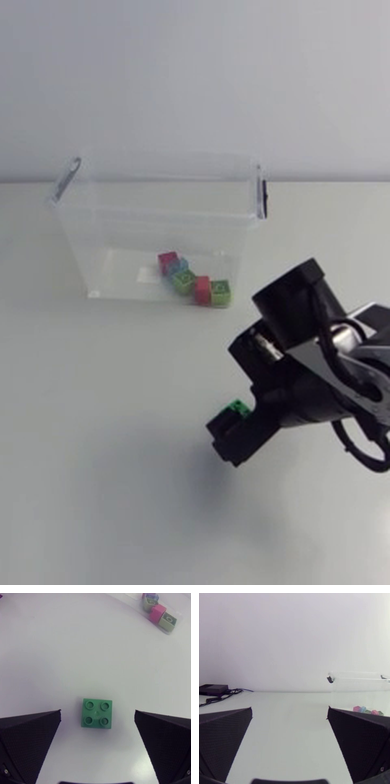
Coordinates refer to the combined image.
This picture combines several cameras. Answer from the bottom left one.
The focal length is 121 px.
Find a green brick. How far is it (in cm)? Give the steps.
Location: (96, 713)
Edges: (81, 712), (111, 714)
Apparent size = √((111 - 81)² + (714 - 712)²) = 30 px
Real size ≈ 3.1 cm
Depth = focal length × real size / apparent size = 121 × 3.1 / 30 = 12.5 cm
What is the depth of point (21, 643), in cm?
18.0
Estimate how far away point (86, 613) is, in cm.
21.0
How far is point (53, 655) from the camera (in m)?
0.17
